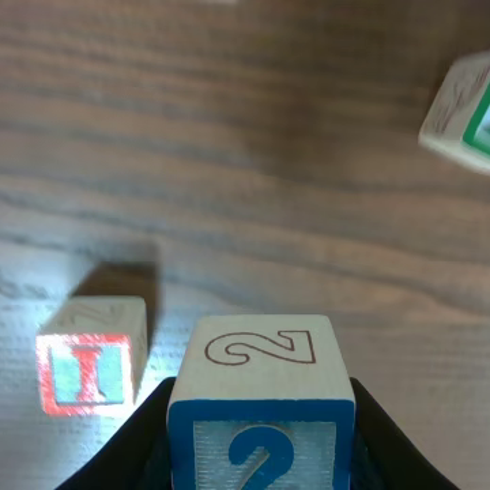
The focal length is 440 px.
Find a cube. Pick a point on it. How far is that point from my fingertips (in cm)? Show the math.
Where the fingertips would meet: pixel (252, 402), depth ≈ 9.5 cm
Cube: pixel (263, 402), depth ≈ 6.8 cm
Forward = object depth - fingertip depth = 6.8 - 9.5 = -2.7 cm
Right of the fingertips ≈ 0.2 cm
Down from the fingertips ≈ -0.9 cm
Straight-line distance = sqrt(forward^2 + right^2 + down^2) = sqrt((-2.7)^2 + 0.2^2 + (-0.9)^2) = 2.9 cm
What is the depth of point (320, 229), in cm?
16.8
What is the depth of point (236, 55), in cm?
14.9
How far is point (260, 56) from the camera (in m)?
0.150
